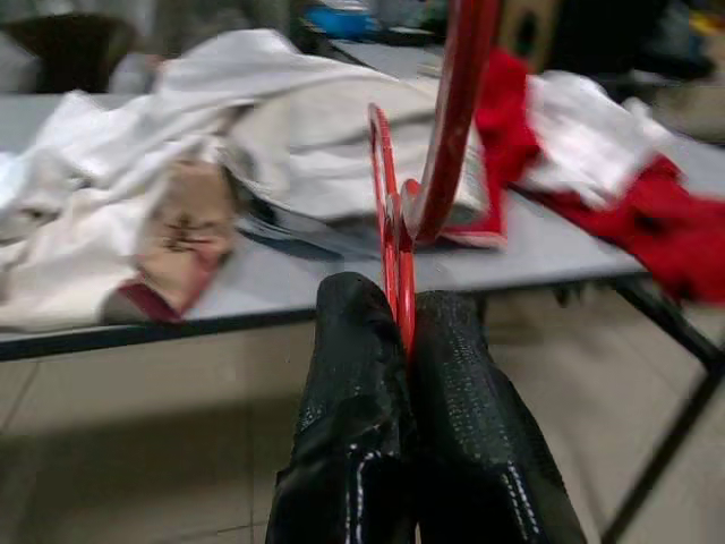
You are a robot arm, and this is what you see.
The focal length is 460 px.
**Question:** In this picture, how far from the camera is the spot at pixel (x=360, y=291)? [cm]
**Answer:** I'd say 8.1 cm.

**Question:** What depth would a depth sensor at the camera report for the spot at pixel (x=154, y=138)? [cm]
**Answer:** Its depth is about 38.9 cm.

**Question:** How far does the spot at pixel (x=150, y=498) lie from the point of view of this shot? [cm]
**Answer:** 85.7 cm or so.

**Question:** Depth estimate for the spot at pixel (x=214, y=295), please. [cm]
**Answer:** It's 31.5 cm away.

